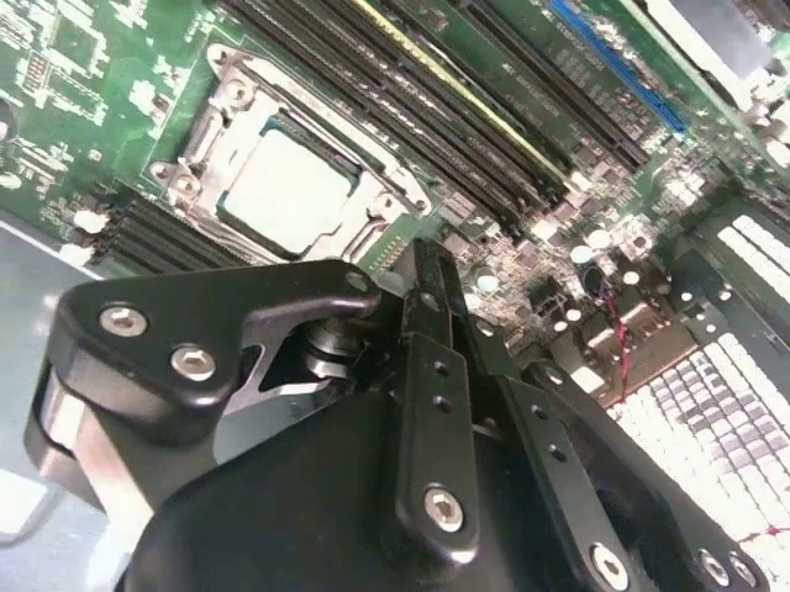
breadth of the cpu at (290, 193) ... 4 cm
the cpu at (290, 193) range from camera ... 20 cm
